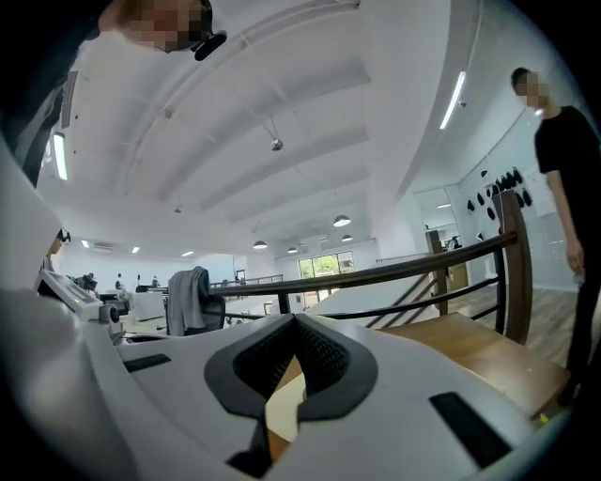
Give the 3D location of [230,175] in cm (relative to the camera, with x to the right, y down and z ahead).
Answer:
(-172.8, -179.1, 321.9)

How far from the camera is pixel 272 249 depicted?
237.98 inches

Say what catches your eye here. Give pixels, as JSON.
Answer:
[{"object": "tabletop", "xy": [479, 357]}]

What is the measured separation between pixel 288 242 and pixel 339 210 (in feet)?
8.263

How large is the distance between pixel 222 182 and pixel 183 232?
2.291 m

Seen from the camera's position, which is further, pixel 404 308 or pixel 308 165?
pixel 308 165

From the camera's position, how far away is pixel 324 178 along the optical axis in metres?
3.873

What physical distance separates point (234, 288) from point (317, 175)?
3.743 meters

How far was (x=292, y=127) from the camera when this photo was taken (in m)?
2.279

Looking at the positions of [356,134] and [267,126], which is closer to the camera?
[267,126]

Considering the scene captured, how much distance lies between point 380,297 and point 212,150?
13.558 feet

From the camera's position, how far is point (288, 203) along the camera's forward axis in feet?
16.084

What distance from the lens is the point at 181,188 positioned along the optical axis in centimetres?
307.1

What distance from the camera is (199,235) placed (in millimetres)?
4419

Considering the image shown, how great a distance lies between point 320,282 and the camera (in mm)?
765

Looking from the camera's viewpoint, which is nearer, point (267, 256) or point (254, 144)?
point (254, 144)

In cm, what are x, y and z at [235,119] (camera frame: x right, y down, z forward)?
(-109.3, -218.9, 186.9)

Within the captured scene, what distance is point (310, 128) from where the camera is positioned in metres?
2.356
